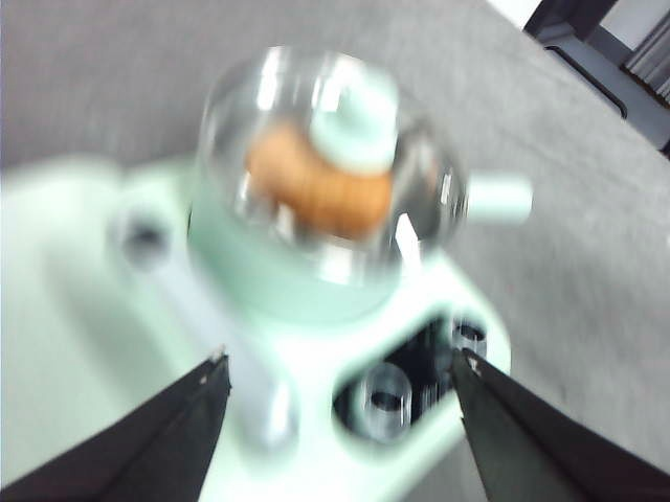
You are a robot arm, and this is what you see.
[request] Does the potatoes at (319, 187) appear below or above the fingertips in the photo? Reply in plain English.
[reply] The potatoes at (319, 187) appears above the fingertips in the photo.
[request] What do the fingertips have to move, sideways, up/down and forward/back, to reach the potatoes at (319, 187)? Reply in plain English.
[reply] To get to the potatoes at (319, 187): 1.4 centimetres to the left, 1.2 centimetres up and 15.5 centimetres forward.
